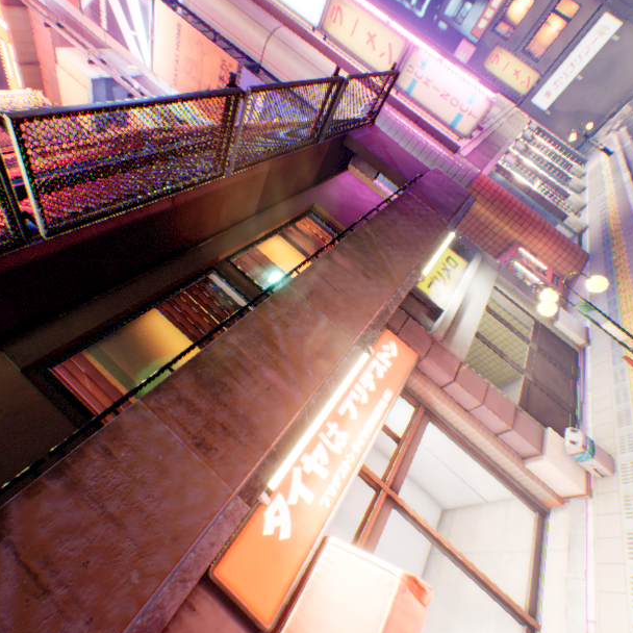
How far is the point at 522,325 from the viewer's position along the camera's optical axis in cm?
850

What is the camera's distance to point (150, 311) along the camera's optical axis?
521 centimetres

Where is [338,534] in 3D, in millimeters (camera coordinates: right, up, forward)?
(449, -4380, 6777)

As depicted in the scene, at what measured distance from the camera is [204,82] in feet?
43.5

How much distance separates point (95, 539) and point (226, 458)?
923mm

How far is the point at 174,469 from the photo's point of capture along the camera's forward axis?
2499 millimetres

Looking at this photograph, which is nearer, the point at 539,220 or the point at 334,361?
the point at 334,361

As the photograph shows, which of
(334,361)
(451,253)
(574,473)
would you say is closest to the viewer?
(334,361)

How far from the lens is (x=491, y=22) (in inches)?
1046

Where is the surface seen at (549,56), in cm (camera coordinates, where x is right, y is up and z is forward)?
(1822, 2037, 2594)

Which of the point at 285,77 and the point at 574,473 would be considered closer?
the point at 574,473

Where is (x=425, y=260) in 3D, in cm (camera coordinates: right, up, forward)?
(179, 92, 550)

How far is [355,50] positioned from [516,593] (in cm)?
1574

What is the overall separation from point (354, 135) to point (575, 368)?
23.5 ft

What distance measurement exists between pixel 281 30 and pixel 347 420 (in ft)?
46.5

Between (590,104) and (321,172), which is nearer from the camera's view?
(321,172)

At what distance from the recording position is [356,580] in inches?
125

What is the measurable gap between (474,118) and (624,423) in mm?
10330

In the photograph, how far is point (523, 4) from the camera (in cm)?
2556

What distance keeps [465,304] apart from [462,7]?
62.2 meters

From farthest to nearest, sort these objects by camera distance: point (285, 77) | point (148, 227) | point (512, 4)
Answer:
point (512, 4), point (285, 77), point (148, 227)

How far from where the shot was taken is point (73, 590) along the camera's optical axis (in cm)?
197

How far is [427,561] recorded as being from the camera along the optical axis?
282 inches
